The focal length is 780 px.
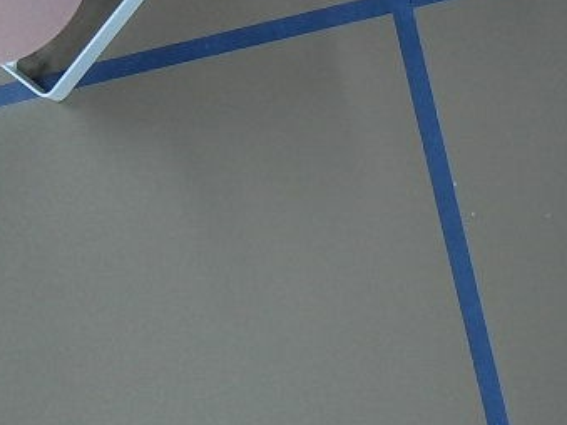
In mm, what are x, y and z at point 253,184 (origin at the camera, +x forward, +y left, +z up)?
(378, 14, 13)

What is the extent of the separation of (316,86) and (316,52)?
0.016m

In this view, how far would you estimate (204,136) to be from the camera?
38.1 cm

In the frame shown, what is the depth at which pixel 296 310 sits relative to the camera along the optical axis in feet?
1.229

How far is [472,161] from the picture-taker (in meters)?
0.362

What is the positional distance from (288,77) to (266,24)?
0.028 meters

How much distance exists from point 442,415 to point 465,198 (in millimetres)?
104

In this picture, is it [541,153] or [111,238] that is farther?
[111,238]

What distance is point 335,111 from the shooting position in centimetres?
37.1

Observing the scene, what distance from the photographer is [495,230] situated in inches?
14.18

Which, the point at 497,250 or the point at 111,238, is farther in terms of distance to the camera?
the point at 111,238

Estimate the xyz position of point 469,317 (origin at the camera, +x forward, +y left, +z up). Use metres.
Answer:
(0.362, -0.088, -0.050)

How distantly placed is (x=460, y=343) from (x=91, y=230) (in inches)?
7.30

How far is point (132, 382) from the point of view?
38.6cm

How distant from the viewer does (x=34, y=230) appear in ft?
1.291

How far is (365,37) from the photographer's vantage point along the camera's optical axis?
369 mm

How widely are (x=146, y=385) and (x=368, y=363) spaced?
10.7 cm

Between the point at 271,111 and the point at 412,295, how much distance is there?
0.363 feet

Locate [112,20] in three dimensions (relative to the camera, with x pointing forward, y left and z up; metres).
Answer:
(0.384, 0.081, 0.092)

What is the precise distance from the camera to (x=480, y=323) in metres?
0.361
